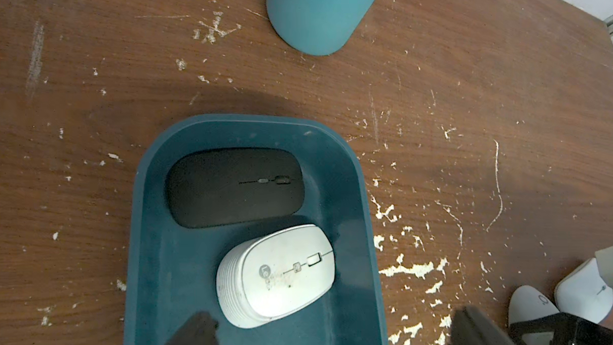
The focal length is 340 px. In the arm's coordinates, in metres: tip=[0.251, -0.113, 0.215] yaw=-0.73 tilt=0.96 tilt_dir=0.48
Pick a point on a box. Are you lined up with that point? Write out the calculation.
Box: at (144, 254)
Spot straight below the gripper: (209, 303)
Offset right in the picture ≈ -0.050 m
Offset up in the picture ≈ 0.028 m
Picture right, in the arm's axes = (cos(yaw), sin(yaw)) = (cos(-0.73), sin(-0.73)) = (0.745, -0.667)
Picture up, in the arm's axes = (-sin(yaw), cos(yaw)) = (0.667, 0.745)
Move = offset right * picture right + offset up * picture up = -0.050 * (0.745, -0.667) + 0.028 * (0.667, 0.745) = (-0.019, 0.054) m
Goal = tip + move = (0.251, -0.113) + (-0.019, 0.054) = (0.232, -0.059) m
Length of the move = sqrt((-0.019)^2 + 0.054^2) = 0.057 m
Lined up (within 0.02 m)? 0.057 >= 0.02, so no
